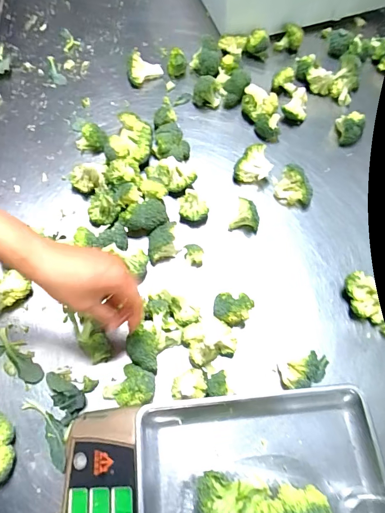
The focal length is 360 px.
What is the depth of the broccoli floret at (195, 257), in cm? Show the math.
Edges: (194, 244), (194, 266)
True size ≈ 3.5 cm
Size in pixels = 266 − 244 = 22 px
Depth = focal length × true size / size in pixels = 360 × 3.5 / 22 = 57.3 cm
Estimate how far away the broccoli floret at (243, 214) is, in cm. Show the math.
Edges: (244, 198), (245, 229)
True size ≈ 5.2 cm
Size in pixels = √((245 − 244)² + (229 − 198)²) = 31 px
Depth = focal length × true size / size in pixels = 360 × 5.2 / 31 = 60.4 cm
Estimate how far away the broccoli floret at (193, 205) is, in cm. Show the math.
Edges: (193, 189), (193, 226)
True size ≈ 6.0 cm
Size in pixels = 226 − 189 = 37 px
Depth = focal length × true size / size in pixels = 360 × 6.0 / 37 = 58.4 cm
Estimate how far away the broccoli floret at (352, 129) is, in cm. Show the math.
Edges: (349, 112), (349, 146)
True size ≈ 6.4 cm
Size in pixels = 146 − 112 = 34 px
Depth = focal length × true size / size in pixels = 360 × 6.4 / 34 = 67.8 cm
